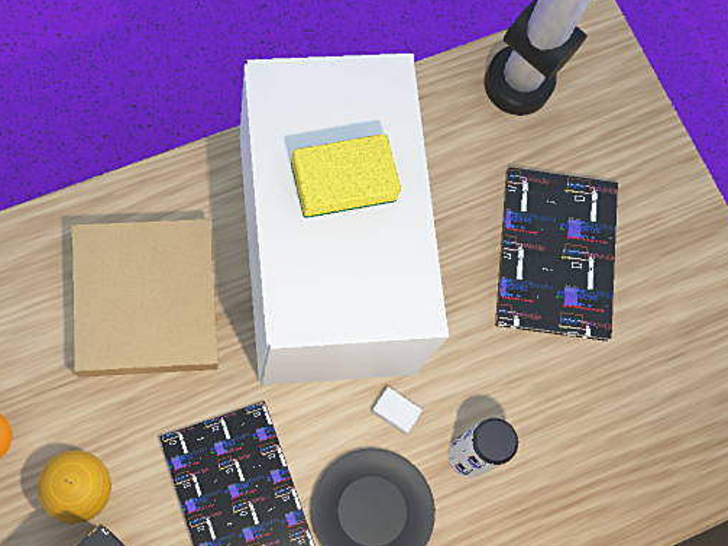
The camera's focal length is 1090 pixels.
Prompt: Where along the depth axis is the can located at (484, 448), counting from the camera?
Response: 4.0 ft

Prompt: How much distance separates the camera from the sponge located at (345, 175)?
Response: 3.9 ft

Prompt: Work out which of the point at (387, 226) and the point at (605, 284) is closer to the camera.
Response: the point at (387, 226)

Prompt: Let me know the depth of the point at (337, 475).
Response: 4.3 ft

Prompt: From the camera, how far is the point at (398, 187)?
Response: 3.9 ft

